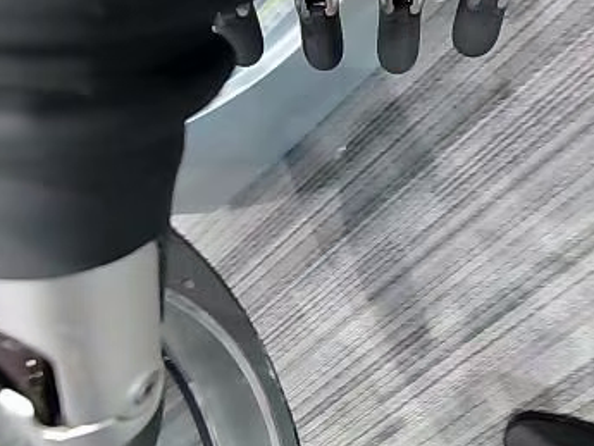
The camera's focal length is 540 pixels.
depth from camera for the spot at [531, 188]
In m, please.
approximately 0.560 metres
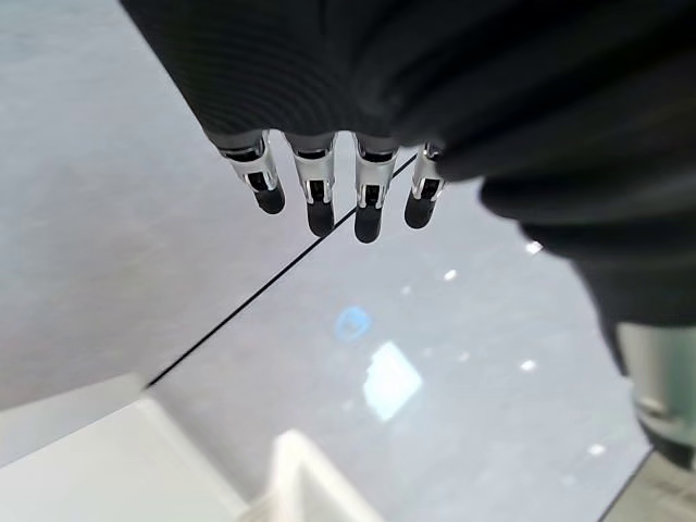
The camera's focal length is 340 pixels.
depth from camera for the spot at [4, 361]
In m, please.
approximately 0.399 metres
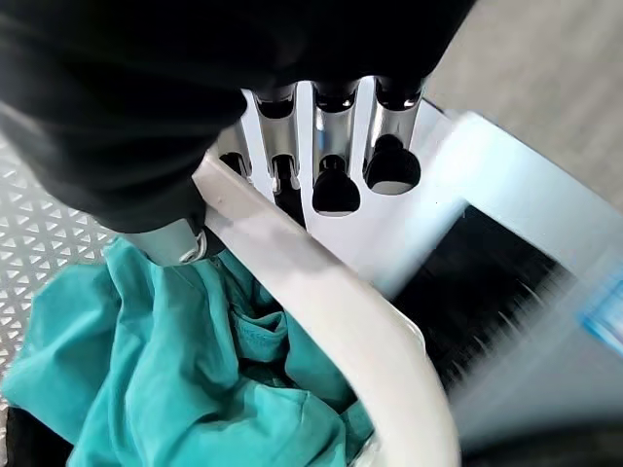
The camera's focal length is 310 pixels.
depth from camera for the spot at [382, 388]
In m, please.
approximately 0.082 metres
